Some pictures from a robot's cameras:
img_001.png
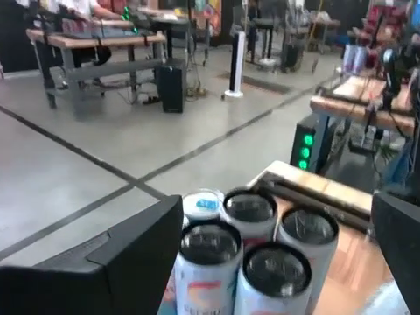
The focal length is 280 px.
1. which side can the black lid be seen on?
Right.
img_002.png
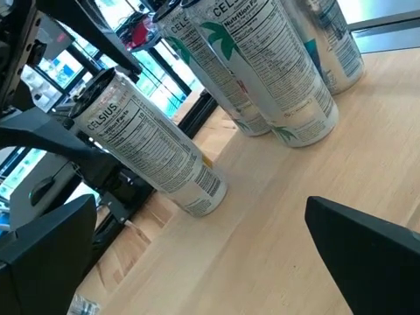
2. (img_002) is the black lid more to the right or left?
Left.
